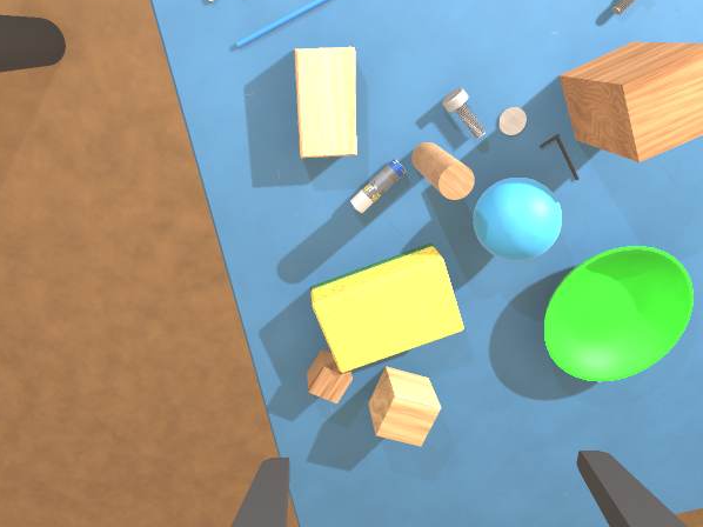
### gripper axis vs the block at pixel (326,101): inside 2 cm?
No.

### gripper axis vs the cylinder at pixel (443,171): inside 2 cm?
No.

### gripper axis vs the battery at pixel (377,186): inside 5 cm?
Yes.

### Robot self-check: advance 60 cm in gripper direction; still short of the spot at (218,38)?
No.

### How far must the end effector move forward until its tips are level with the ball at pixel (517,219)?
280 mm.

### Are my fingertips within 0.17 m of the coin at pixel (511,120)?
No.

